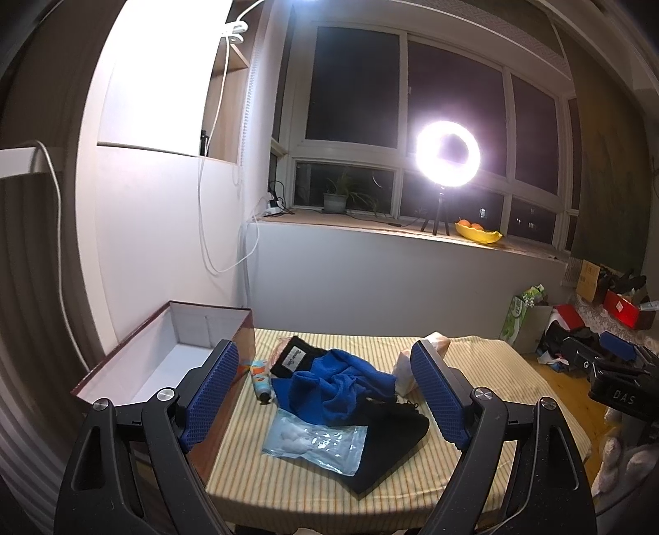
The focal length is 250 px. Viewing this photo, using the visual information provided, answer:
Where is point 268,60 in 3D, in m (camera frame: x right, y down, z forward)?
(-0.232, -0.868, 0.740)

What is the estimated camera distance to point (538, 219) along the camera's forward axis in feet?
4.812

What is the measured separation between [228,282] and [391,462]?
691mm

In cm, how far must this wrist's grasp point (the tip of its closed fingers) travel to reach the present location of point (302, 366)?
28.4

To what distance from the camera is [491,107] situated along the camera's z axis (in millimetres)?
1266

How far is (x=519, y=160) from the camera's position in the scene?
4.437 ft

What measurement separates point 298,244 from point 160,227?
1.716ft

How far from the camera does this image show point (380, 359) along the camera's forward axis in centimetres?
49.4

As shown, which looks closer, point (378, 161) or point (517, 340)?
point (517, 340)

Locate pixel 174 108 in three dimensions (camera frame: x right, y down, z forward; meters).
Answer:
(-0.295, -0.323, 0.348)

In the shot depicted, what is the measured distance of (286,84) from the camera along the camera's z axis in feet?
4.173

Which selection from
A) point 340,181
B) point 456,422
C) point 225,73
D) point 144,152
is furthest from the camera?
point 340,181

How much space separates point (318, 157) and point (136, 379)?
146.4 centimetres

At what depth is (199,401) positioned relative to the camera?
0.074 m

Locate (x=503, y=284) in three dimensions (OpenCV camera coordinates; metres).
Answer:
(0.747, 0.047, 0.879)

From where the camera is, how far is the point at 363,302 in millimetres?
925

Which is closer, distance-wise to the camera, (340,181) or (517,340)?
(517,340)

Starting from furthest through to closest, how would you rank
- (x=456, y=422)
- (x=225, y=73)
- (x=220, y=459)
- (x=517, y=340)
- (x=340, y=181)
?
1. (x=340, y=181)
2. (x=517, y=340)
3. (x=225, y=73)
4. (x=220, y=459)
5. (x=456, y=422)

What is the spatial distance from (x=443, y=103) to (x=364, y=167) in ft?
2.528

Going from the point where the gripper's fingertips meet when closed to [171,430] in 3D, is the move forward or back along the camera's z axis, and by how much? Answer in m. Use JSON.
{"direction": "back", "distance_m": 0.075}

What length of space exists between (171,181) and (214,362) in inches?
18.19

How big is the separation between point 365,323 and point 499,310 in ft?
2.013

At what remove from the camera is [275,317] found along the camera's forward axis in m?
0.960

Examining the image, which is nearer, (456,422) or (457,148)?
(456,422)

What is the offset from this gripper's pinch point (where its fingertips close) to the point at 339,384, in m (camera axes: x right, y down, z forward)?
(0.019, 0.114, 0.188)

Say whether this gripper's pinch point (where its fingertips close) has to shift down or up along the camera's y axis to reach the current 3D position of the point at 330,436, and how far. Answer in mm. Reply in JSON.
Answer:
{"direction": "down", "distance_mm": 176}

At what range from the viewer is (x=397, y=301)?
918mm
